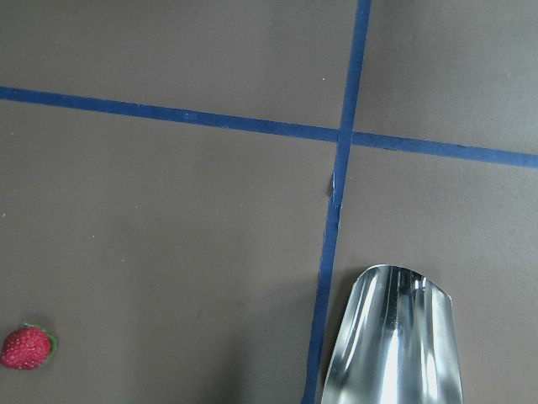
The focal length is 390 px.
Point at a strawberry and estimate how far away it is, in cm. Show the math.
Pixel: (27, 348)
Endpoints: (21, 369), (36, 326)
Size in pixels = √((36 − 21)² + (369 − 326)²) = 46 px
Actual size ≈ 3.3 cm
Distance = focal length × actual size / size in pixels = 390 × 3.3 / 46 = 28.0 cm
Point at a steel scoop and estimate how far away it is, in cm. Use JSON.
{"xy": [395, 337], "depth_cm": 28.5}
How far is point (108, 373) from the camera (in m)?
0.30
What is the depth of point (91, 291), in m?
0.30
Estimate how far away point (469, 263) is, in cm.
29.7
